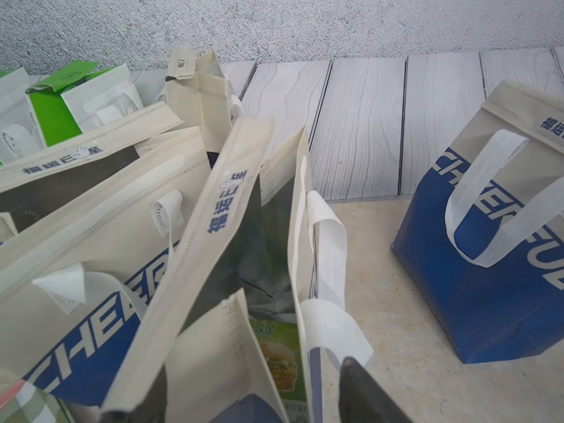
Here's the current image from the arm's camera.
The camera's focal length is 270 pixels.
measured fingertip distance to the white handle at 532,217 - 0.305 metres
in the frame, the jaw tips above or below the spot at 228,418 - above
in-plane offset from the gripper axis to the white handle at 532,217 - 0.262 metres right and 0.025 metres down
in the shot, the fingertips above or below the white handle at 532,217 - below
